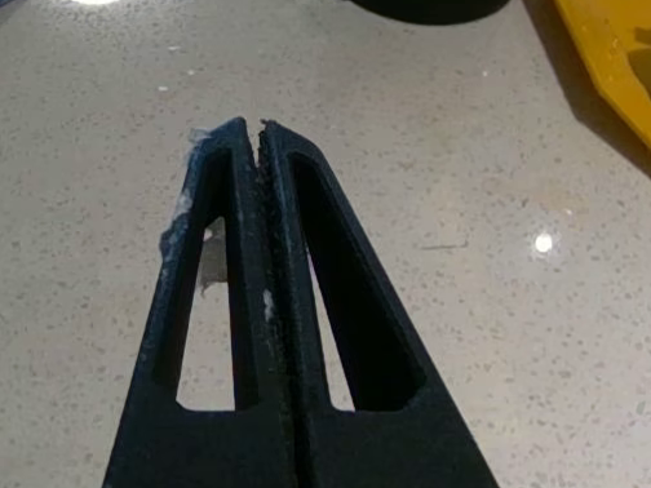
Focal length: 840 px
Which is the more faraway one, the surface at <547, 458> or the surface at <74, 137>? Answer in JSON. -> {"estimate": "surface at <74, 137>"}
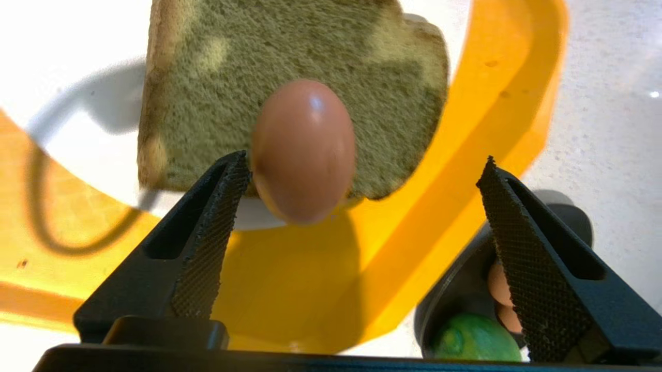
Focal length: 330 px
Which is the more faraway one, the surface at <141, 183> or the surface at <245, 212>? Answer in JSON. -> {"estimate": "surface at <245, 212>"}
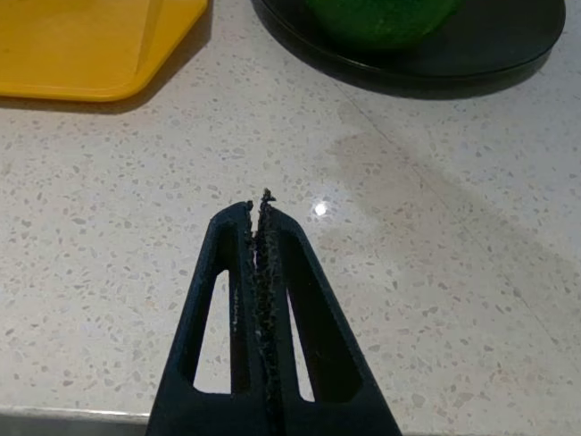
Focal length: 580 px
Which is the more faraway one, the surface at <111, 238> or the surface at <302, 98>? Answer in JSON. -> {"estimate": "surface at <302, 98>"}
